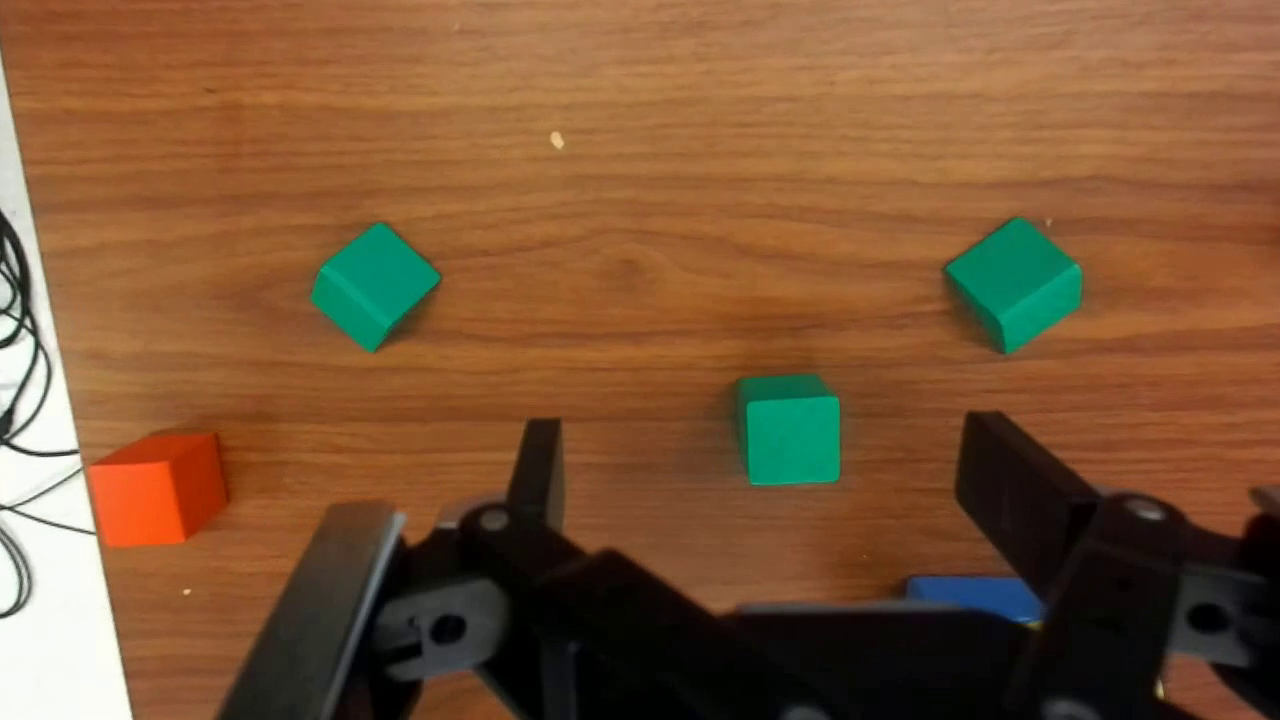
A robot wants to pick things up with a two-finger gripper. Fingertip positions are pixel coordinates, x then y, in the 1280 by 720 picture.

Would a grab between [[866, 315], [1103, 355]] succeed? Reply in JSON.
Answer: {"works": false, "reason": "slips"}

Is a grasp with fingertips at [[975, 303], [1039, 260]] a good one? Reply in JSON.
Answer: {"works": false, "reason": "too_narrow"}

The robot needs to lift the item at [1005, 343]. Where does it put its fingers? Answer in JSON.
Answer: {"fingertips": [[939, 325], [1077, 237]]}

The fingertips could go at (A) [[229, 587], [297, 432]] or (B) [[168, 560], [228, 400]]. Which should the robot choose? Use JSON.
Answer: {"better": "B", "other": "slips"}

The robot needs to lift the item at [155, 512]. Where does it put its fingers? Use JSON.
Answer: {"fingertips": [[106, 409], [247, 546]]}

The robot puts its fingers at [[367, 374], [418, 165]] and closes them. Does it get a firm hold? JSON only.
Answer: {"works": false, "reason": "slips"}

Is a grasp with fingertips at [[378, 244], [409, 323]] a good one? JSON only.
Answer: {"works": false, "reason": "too_narrow"}

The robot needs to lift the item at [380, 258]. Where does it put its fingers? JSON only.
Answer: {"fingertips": [[318, 237], [432, 338]]}

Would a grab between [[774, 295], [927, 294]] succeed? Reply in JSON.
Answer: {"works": false, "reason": "misses"}

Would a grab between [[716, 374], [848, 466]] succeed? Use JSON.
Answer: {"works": true}

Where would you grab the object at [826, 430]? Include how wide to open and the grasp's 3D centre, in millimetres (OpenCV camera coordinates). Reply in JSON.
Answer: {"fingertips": [[710, 422], [855, 416]], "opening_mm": 52, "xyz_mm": [51, 21, 266]}

